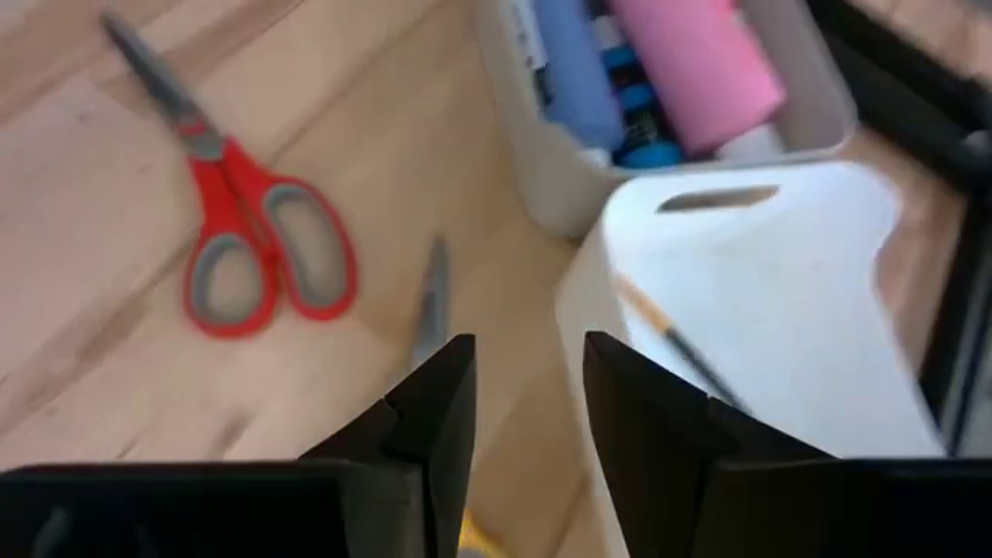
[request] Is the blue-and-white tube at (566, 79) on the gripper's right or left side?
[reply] Right for the blue-and-white tube at (566, 79).
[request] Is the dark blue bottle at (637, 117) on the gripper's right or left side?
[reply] Right for the dark blue bottle at (637, 117).
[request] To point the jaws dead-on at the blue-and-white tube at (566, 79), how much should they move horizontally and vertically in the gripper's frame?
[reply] Go 2.3 cm right and 6.0 cm up.
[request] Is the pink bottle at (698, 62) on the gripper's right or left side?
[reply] Right for the pink bottle at (698, 62).
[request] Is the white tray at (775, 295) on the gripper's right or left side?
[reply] Right for the white tray at (775, 295).
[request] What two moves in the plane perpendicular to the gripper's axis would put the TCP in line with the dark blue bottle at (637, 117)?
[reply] Move the gripper 6.3 cm right and 4.2 cm up.
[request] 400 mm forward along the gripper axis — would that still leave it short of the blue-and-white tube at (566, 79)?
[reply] No.
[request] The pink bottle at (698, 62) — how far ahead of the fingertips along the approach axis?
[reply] 16.0 cm.
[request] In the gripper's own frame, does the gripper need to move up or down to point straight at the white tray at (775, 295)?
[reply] In the tool frame, the vertical direction toward the white tray at (775, 295) is down.
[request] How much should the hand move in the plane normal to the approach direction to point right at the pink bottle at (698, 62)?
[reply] To center the pink bottle at (698, 62) on the tool axis, the gripper moves 8.6 cm right and 6.8 cm up.
